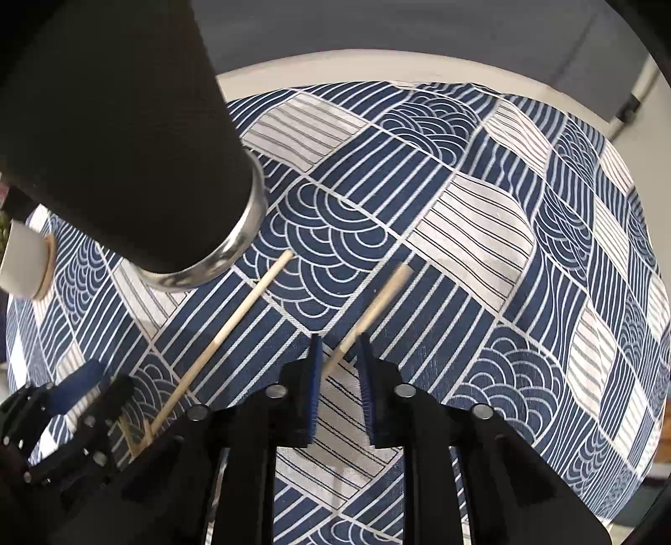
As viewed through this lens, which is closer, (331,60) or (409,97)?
(409,97)

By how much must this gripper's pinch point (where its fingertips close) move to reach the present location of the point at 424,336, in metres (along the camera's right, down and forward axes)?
(0.047, -0.007, 0.000)

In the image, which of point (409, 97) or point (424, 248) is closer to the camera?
point (424, 248)

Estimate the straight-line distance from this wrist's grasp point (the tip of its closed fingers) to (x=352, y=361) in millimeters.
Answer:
10

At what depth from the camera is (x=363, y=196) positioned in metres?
0.15

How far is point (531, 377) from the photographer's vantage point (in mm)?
117

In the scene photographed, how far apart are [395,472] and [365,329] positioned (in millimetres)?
83

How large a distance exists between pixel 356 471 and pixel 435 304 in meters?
0.10

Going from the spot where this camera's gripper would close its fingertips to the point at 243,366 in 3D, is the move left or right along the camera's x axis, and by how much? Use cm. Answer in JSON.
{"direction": "left", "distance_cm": 4.9}

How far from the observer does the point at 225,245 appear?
0.449 ft

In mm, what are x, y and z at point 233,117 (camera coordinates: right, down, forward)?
(-88, -143, 182)

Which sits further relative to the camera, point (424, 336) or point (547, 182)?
point (547, 182)

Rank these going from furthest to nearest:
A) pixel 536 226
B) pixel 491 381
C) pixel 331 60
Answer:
1. pixel 331 60
2. pixel 536 226
3. pixel 491 381

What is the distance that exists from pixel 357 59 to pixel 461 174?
19.5cm

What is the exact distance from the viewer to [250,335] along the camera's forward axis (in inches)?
5.19

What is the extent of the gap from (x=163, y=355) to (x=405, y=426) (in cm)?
14.0

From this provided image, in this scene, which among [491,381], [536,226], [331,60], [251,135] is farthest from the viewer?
[331,60]

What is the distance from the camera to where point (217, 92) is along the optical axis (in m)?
0.09

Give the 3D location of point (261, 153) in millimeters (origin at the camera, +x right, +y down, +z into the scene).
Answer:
(-53, -92, 167)

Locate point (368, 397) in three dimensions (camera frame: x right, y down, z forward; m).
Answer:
(0.012, 0.041, 0.082)

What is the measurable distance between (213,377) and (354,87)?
10.04 inches

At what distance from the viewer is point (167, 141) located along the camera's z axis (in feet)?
0.23

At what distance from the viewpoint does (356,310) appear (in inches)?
5.29

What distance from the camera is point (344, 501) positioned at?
103 millimetres

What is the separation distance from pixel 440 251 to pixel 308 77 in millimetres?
213

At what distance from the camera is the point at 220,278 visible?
14.1 centimetres

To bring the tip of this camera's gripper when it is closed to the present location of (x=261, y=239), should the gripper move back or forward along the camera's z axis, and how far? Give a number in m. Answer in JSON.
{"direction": "forward", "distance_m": 0.019}
